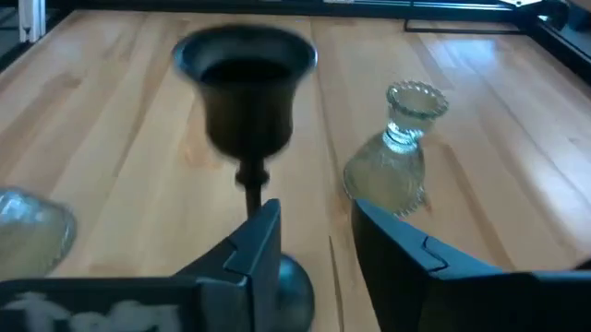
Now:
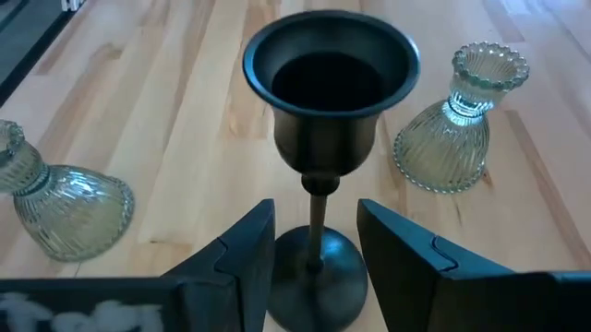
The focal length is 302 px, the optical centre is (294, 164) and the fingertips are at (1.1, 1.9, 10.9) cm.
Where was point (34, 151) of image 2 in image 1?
out of view
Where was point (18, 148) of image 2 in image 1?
out of view
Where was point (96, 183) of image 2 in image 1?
[36, 208]
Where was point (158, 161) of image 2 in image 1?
[108, 187]
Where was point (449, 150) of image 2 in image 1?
[390, 176]
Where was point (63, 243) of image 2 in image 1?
out of view
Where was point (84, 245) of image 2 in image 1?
[18, 272]
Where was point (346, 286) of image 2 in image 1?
[292, 310]
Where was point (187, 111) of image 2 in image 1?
[145, 137]
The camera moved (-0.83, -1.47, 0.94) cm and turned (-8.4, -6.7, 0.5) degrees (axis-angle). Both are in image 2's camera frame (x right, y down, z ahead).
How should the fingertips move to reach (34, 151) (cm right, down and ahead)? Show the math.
In image 1: out of view, so can't triangulate
Depth ≈ 16.8 cm
Right of the camera ≈ -14.7 cm
Down from the camera ≈ -0.7 cm
From the fingertips = (right, down, depth) − fingertips = (-14.7, -0.7, 16.8) − (1.1, 1.9, 10.9) = (-15.8, -2.6, 5.9) cm
Between the fingers? no
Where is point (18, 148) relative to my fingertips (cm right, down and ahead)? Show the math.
In image 1: out of view, so can't triangulate
Depth ≈ 15.5 cm
Right of the camera ≈ -14.4 cm
Down from the camera ≈ -0.8 cm
From the fingertips = (right, down, depth) − fingertips = (-14.4, -0.8, 15.5) − (1.1, 1.9, 10.9) = (-15.5, -2.7, 4.6) cm
Between the fingers? no
